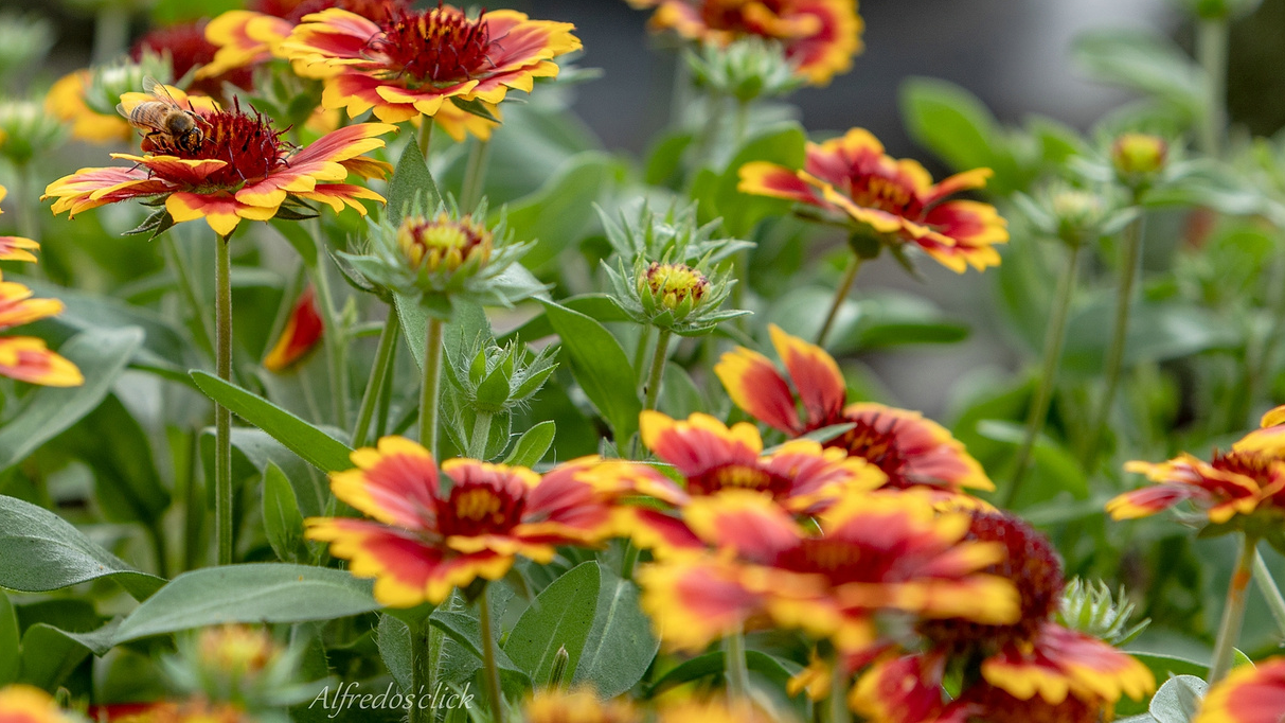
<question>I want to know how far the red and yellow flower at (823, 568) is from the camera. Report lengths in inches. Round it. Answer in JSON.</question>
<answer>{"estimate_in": 17}</answer>
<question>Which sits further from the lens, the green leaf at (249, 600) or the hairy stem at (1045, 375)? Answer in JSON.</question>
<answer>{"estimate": "hairy stem"}</answer>
